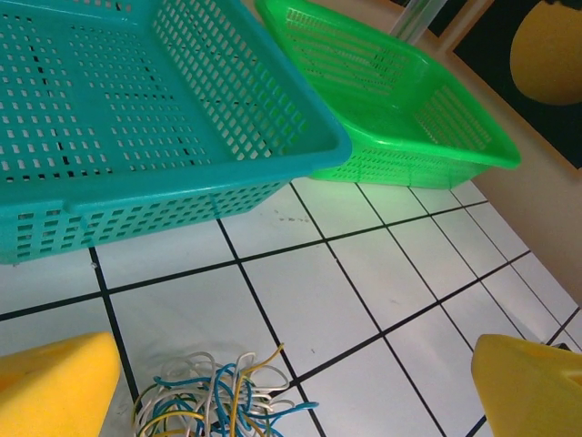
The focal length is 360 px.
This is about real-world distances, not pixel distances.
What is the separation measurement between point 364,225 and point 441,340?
138 mm

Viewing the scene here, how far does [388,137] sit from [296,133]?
0.299 ft

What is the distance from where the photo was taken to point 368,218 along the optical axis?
410mm

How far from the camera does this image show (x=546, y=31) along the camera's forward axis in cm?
57.4

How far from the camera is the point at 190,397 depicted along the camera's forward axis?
0.20 meters

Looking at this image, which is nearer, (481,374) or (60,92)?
(481,374)

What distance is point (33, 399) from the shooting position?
6.5 centimetres

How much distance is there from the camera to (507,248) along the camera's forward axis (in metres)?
0.53

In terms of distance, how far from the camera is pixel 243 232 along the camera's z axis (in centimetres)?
31.0

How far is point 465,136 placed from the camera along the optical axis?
1.847ft

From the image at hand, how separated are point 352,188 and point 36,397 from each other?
1.283 ft

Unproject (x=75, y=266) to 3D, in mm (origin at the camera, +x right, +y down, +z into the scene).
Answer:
(-137, 29, 228)

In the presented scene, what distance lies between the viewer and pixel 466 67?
0.67 m

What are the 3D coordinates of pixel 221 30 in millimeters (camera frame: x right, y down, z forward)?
(-65, -182, 342)

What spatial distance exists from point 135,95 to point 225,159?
0.11 m

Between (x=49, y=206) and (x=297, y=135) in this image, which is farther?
(x=297, y=135)

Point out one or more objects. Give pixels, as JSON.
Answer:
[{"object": "cables", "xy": [214, 401]}]

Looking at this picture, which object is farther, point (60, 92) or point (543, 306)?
point (543, 306)
